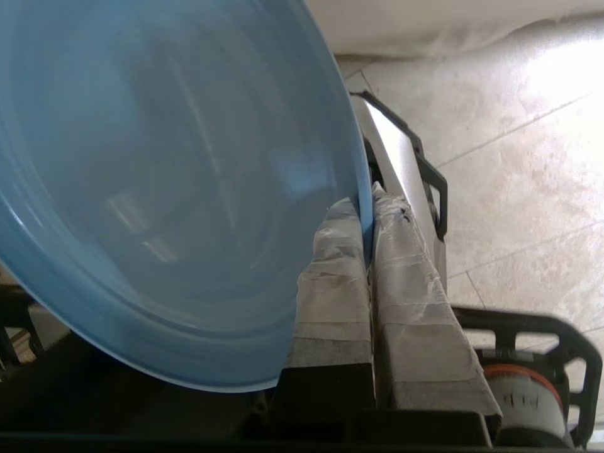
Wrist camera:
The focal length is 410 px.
[INFO] the plate at (136,182) depth value: 7.7 inches
[INFO] the spot at pixel (61,90) depth from viewpoint: 7.1 inches
[INFO] the spot at pixel (453,262) or the spot at pixel (167,194) in front: The spot at pixel (167,194)
[INFO] the spot at pixel (163,318) range from camera: 8.0 inches
[INFO] farther from viewpoint the spot at pixel (584,297) vs the spot at pixel (174,127): The spot at pixel (584,297)
[INFO] the spot at pixel (50,107) depth value: 7.1 inches
